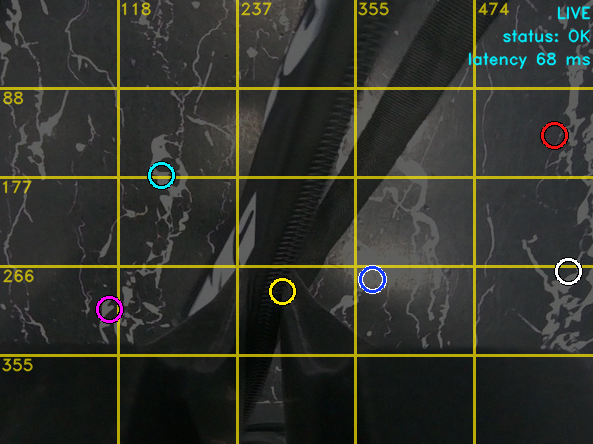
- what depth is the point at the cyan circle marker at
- 277 mm
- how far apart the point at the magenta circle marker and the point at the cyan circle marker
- 108 mm
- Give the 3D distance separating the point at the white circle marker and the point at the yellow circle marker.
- 279 mm
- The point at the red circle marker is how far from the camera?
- 294 mm
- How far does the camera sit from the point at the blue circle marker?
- 297 mm
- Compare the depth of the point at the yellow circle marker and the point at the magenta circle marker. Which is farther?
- the point at the magenta circle marker
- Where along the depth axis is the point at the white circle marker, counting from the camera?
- 307 mm
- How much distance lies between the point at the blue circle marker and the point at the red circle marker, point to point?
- 163 mm
